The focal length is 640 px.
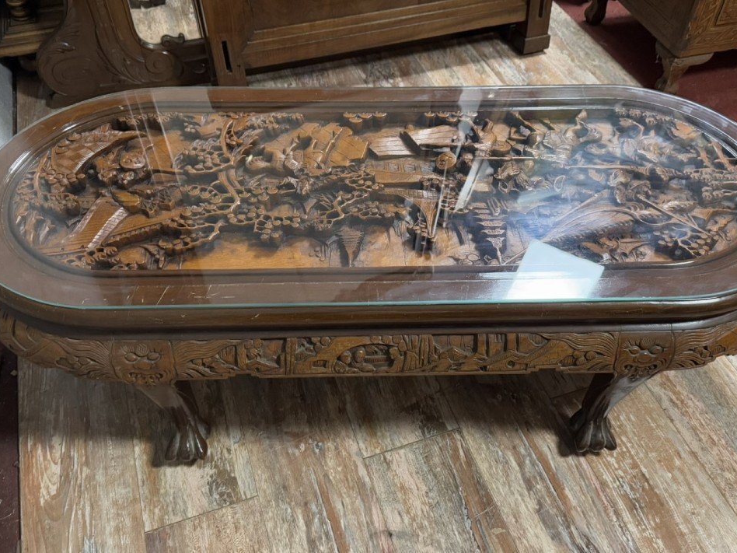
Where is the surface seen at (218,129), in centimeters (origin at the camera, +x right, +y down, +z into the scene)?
(-30, -30, 129)

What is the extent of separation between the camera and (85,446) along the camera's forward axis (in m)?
1.32

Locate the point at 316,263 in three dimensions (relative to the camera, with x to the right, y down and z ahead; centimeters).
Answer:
(-9, -2, 105)

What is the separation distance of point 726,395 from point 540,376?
0.41 metres

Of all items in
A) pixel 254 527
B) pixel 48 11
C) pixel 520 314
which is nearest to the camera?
pixel 520 314

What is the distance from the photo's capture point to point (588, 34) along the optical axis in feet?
7.91

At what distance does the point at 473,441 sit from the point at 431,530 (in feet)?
0.68

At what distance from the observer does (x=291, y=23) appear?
2.04m

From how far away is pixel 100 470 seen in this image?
1291 millimetres

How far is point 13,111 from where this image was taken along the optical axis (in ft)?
6.89

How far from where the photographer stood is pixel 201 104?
1.33 meters

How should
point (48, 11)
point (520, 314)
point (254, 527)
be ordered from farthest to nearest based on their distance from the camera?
point (48, 11) > point (254, 527) > point (520, 314)

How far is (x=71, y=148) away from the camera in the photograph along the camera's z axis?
122 cm

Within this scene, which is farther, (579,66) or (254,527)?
(579,66)

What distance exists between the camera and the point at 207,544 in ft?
3.93

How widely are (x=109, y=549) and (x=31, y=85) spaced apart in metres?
1.70

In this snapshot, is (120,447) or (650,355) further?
(120,447)

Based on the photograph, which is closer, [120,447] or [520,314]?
[520,314]

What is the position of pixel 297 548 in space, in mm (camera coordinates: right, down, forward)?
(-134, 511, 1196)

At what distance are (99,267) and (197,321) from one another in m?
0.20

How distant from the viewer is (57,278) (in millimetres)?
1001

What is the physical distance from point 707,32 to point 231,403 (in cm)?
184

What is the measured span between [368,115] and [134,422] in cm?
81
